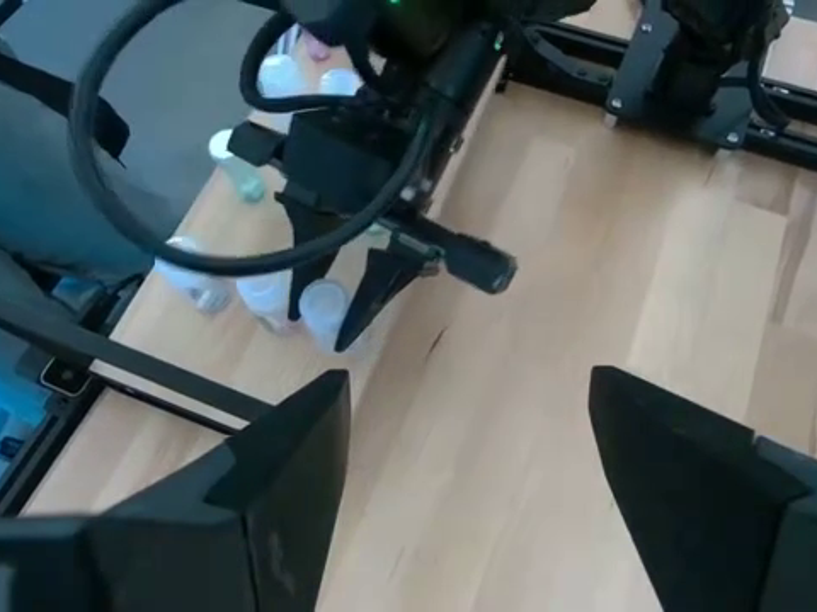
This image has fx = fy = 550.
To center on the white bottle near (266, 306), the arm must translate left.
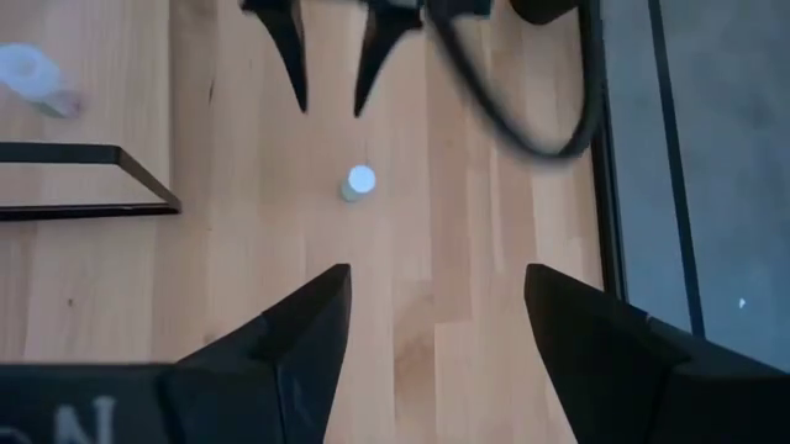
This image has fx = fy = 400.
To center on the small bottle near (31, 75), the arm must translate left.
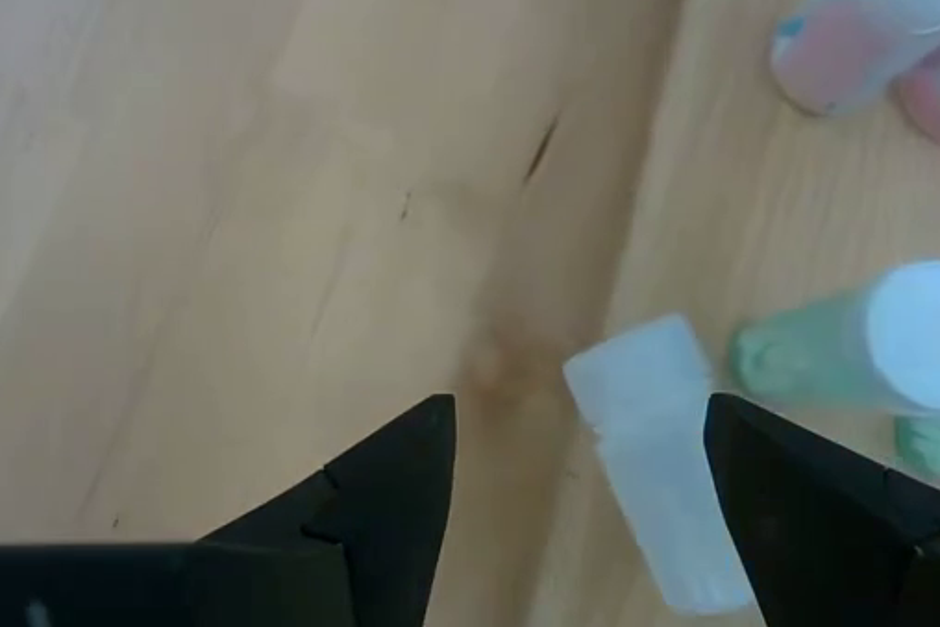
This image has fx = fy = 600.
To center on the white bottle near (639, 380), the arm must translate right.
